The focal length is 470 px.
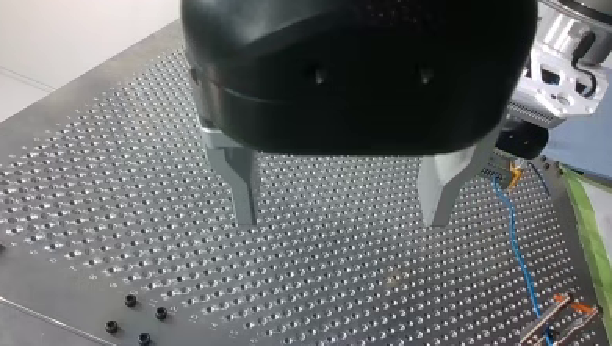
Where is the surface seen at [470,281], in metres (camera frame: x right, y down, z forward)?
(0.208, 0.137, 0.598)

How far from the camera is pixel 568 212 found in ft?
2.686

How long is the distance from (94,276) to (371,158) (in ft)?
1.494

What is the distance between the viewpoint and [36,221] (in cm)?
46.9

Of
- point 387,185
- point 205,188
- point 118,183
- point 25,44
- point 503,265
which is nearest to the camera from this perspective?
point 118,183

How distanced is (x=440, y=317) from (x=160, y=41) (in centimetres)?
65.4

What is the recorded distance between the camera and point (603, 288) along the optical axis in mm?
670

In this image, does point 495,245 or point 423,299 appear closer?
point 423,299

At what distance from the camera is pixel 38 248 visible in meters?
0.445

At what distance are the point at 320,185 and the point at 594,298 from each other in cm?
40.4

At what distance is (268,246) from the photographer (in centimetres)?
53.8

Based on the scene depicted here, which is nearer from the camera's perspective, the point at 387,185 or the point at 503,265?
the point at 503,265

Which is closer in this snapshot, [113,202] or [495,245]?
[113,202]

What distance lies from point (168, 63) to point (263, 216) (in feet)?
1.225

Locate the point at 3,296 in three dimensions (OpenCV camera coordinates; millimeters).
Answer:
(-254, 104, 398)

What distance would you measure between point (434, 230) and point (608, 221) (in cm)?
40.1

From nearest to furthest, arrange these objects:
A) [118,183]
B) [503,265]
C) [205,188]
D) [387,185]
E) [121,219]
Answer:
[121,219], [118,183], [205,188], [503,265], [387,185]

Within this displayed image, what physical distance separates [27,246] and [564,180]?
0.889 m

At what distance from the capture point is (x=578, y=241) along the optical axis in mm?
750

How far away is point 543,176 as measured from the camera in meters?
0.903

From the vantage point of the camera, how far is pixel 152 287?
0.449 m

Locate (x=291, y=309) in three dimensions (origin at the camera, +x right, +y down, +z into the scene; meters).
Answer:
(-0.014, 0.138, 0.478)

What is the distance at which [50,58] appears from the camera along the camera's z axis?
5.430ft
